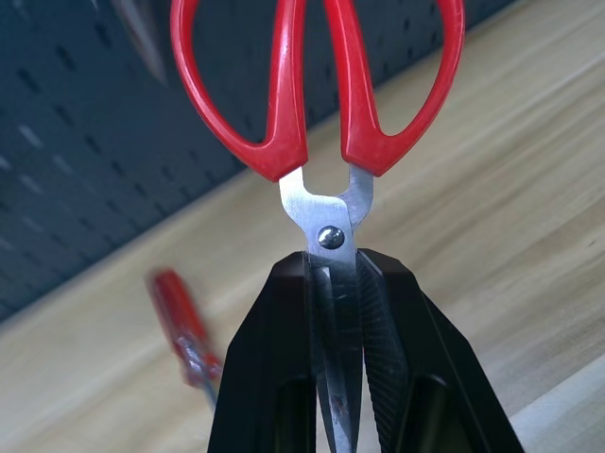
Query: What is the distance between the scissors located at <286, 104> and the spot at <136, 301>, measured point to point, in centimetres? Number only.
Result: 24.2
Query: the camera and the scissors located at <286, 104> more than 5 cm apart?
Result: Yes.
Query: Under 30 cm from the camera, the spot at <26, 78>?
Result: Yes.
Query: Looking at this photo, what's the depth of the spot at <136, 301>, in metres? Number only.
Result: 0.282
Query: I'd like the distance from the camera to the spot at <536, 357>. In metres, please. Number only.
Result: 0.174
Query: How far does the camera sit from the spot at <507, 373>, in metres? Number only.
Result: 0.174
